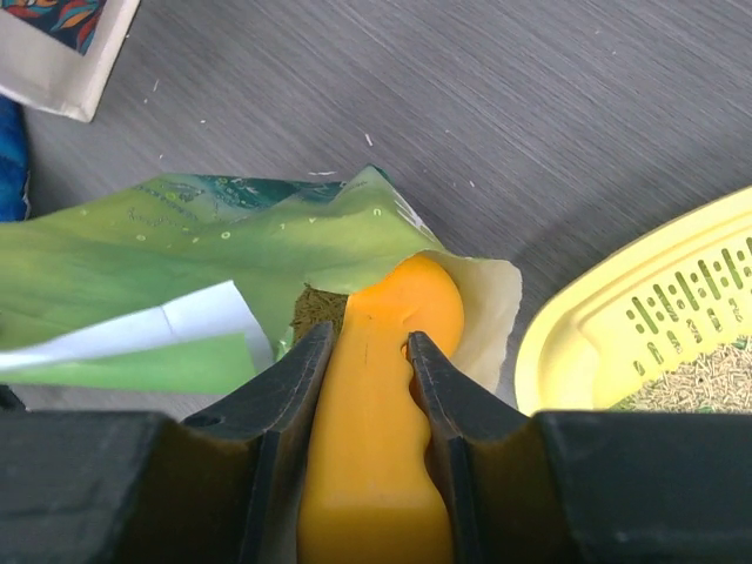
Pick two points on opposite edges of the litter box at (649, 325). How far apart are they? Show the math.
Real span ≈ 7.6 cm
Edge pixels: (612, 255), (673, 369)
Span in pixels = √((673 - 612)² + (369 - 255)²) = 129 px
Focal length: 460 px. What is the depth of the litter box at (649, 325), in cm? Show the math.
Distance = focal length · real span / span in pixels = 460 · 7.6 / 129 = 27.1 cm
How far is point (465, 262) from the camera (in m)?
0.19
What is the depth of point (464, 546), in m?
0.06
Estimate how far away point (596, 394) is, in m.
0.26
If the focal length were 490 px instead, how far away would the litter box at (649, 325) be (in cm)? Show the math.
Distance = focal length · real span / span in pixels = 490 · 7.6 / 129 = 28.9 cm
